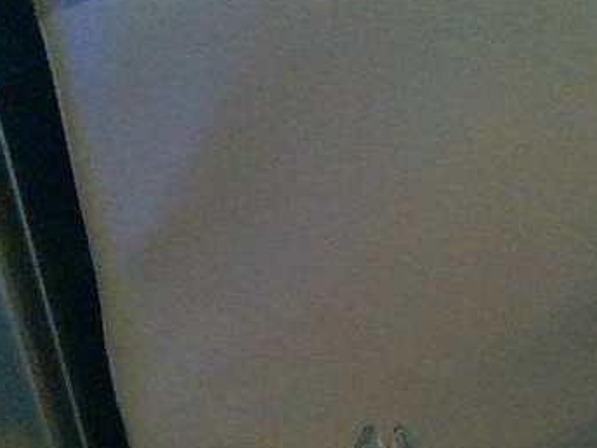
Out of the surface at (283, 431) and the surface at (176, 84), closest to the camera is the surface at (176, 84).
Going straight from the surface at (117, 202) to the surface at (283, 431) covers 16.6 cm.
The distance of the surface at (176, 84) from the surface at (351, 200) is about 9.5 cm.
